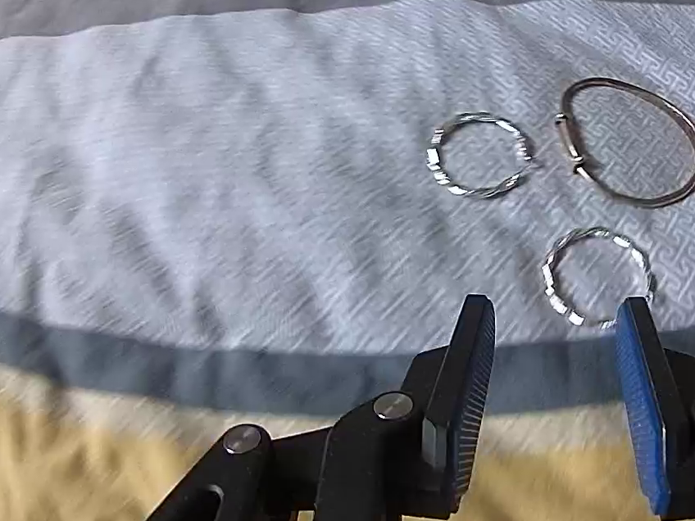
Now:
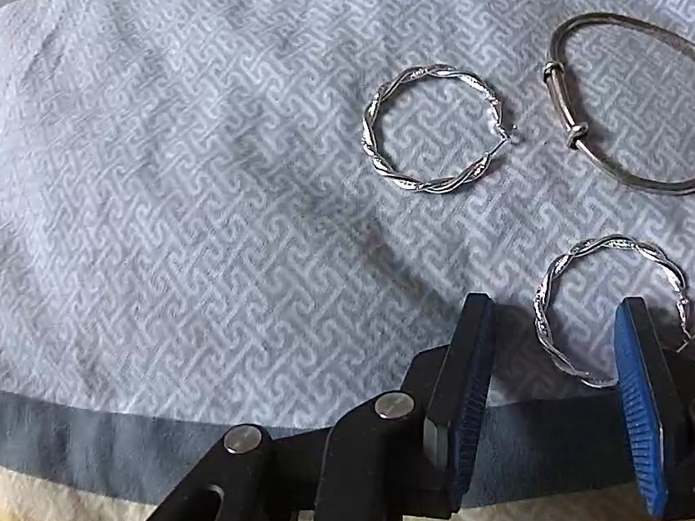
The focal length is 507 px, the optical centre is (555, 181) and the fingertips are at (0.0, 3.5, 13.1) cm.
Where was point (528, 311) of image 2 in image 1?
[542, 278]
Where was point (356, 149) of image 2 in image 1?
[423, 166]
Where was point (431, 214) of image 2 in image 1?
[476, 211]
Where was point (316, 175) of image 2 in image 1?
[395, 182]
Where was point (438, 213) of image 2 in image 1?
[481, 211]
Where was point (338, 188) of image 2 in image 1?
[411, 191]
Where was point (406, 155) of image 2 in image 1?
[459, 171]
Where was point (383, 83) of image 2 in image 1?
[442, 123]
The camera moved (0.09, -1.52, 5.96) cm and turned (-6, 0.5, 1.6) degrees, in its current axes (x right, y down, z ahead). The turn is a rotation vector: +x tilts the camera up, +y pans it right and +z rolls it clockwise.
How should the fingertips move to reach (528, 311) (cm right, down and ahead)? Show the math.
Same point in image 1: (542, 278)
Lens distortion: small
With the camera's turn undone = (542, 278) rotated by (6, -0.5, -1.6) degrees = (540, 224)
Shift in y = 224 - 311 = -87 px
Pixels from centre = 224 - 181 = 43 px
Depth = (focal length * move down - pixels from centre * move ahead) / shift = (507 * (-1.52) - 43 * 5.96) / (-87) = (-770.64 - 256.28) / (-87) = -1026.92 / (-87) = 11.8 cm
Right of the camera = (x - centre x) * depth / focal length = (528 - 555) * 11.8 / 507 = -0.6 cm
Down from the camera = (y - centre y) * depth / focal length = (311 - 181) * 11.8 / 507 = 3.0 cm
From the fingertips = (right, down, depth) - fingertips = (-0.6, 3.0, 11.8) - (0.0, 3.5, 13.1) = (-0.6, -0.5, -1.3) cm
Would the fingertips close on that exact spot? yes
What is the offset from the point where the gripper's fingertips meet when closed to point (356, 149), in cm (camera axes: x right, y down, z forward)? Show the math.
Same point in image 1: (423, 166)
Lens distortion: too large to triangulate
Depth by eye ~ 12.7 cm
Right of the camera ~ -5.3 cm
Down from the camera ~ -0.8 cm
From the fingertips = (right, down, depth) - fingertips = (-5.3, -0.8, 12.7) - (0.0, 3.5, 13.1) = (-5.3, -4.3, -0.4) cm
Would the fingertips close on that exact spot? no
